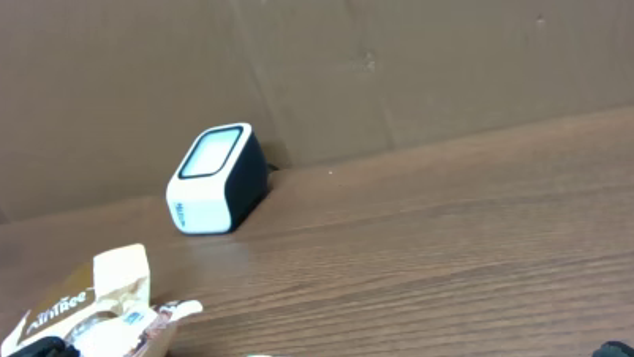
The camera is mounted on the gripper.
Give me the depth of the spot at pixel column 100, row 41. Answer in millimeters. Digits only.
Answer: 728
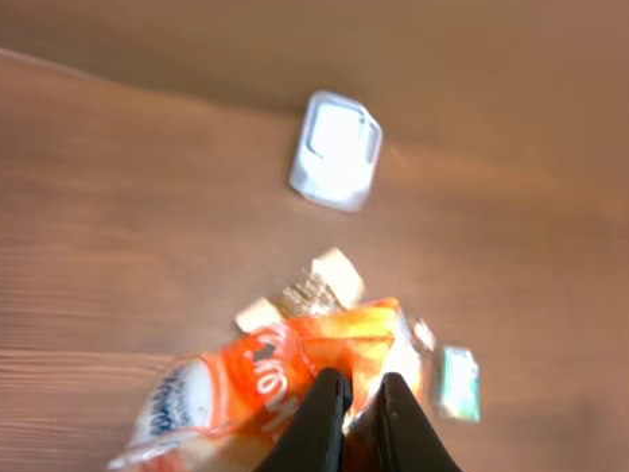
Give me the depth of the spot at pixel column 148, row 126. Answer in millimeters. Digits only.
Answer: 635
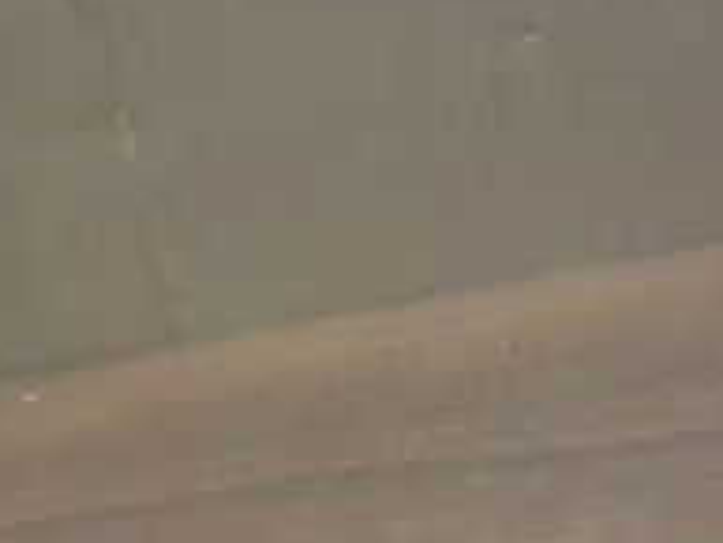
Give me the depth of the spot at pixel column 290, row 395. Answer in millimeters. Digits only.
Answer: 570
